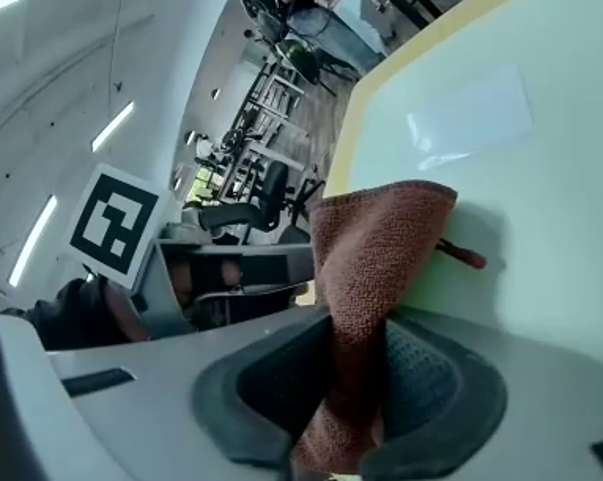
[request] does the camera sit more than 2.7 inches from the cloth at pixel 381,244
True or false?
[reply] True.
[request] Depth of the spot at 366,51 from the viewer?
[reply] Somewhere near 124.9 centimeters.
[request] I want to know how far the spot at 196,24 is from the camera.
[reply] Depth: 319.2 centimeters.
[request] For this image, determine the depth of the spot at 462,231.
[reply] Roughly 10.2 centimeters from the viewpoint.
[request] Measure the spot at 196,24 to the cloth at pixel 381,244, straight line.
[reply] The distance is about 533.3 centimeters.
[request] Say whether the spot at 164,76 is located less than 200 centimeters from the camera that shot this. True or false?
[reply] False.
